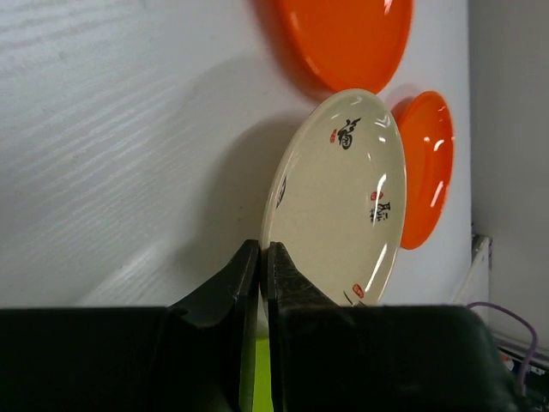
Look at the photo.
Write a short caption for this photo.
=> Gripper holding a patterned plate
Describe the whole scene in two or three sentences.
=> A dark gripper holds a cream plate with small black and red designs, tilted up on its edge over a pale surface. Two orange dishes lie behind it, and a bit of something bright yellow-green shows between the gripper's jaws. A purple cable runs along the right side of the view.
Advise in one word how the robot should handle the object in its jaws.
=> Gently
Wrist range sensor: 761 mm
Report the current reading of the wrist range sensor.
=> The wrist range sensor reads 761 mm.
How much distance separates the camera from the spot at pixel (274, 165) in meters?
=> 0.171
